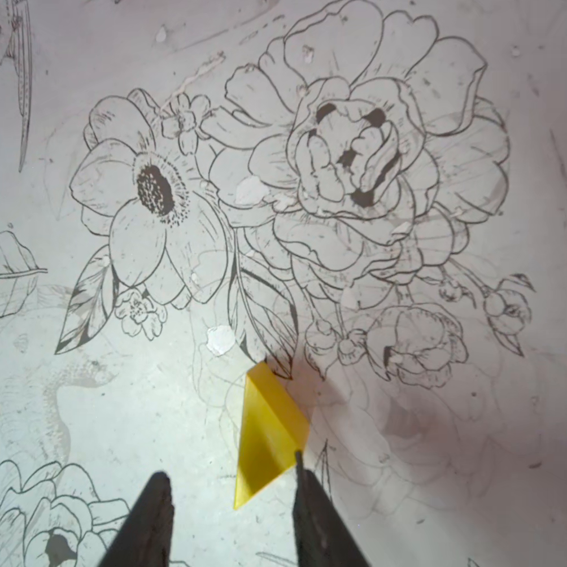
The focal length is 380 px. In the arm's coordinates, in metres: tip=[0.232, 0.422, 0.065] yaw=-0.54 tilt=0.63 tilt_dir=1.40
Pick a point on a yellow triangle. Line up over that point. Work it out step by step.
Yellow triangle: at (269, 436)
Going straight down, the gripper lands at: (252, 462)
Offset right in the image ≈ 0.006 m
Offset up in the image ≈ 0.008 m
Image right, in the arm's axes = (cos(yaw), sin(yaw)) = (cos(-0.54), sin(-0.54)) = (0.858, -0.514)
Image up, in the arm's axes = (-sin(yaw), cos(yaw)) = (0.514, 0.858)
Move = offset right · image right + offset up · image up = 0.006 · (0.858, -0.514) + 0.008 · (0.514, 0.858) = (0.009, 0.004) m
Goal = tip + move = (0.232, 0.422) + (0.009, 0.004) = (0.241, 0.426) m
Distance to move = √(0.009² + 0.004²) = 0.010 m
Already lined up (within 0.02 m)? 0.010 < 0.02, so yes
